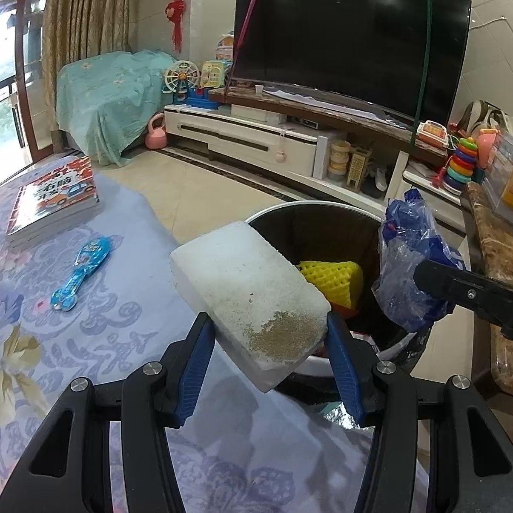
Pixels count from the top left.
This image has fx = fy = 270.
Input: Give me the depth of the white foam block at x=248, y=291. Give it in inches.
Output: About 4.3 in.
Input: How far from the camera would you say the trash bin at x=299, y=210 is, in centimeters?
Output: About 30.5 cm.
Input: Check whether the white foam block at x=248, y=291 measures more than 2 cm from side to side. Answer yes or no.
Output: Yes.
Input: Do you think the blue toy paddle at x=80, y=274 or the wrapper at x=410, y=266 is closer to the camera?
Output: The wrapper.
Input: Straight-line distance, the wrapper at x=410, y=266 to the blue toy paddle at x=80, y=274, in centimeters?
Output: About 28.6 cm.
